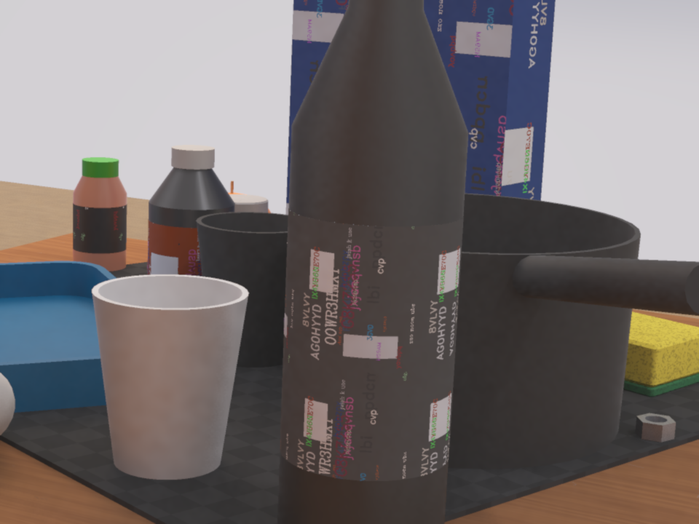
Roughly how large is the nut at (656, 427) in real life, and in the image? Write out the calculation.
Physical size ≈ 2.2 cm
Edges: (635, 425), (674, 430)
Size in pixels = √((674 − 635)² + (430 − 425)²) = 39 px
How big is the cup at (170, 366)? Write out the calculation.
Physical size ≈ 11.0 cm
Edges: (170, 274), (170, 479)
Size in pixels = 479 − 274 = 205 px
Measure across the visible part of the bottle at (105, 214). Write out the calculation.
Physical size ≈ 4.3 cm
Edges: (73, 214), (126, 214)
Size in pixels = 126 − 73 = 53 px
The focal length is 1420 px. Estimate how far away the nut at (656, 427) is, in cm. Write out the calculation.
Distance from the camera = focal length × physical size / size in pixels = 1420 × 2.2 / 39 = 80.1 cm
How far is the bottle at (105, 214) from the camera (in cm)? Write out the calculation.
Distance from the camera = focal length × physical size / size in pixels = 1420 × 4.3 / 53 = 115.2 cm
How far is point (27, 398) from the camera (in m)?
0.802
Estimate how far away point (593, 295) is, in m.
0.640
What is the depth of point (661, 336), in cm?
90.3
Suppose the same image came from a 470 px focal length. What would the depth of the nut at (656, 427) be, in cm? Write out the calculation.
Distance from the camera = focal length × physical size / size in pixels = 470 × 2.2 / 39 = 26.5 cm
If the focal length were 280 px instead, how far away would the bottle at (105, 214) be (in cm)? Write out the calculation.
Distance from the camera = focal length × physical size / size in pixels = 280 × 4.3 / 53 = 22.7 cm
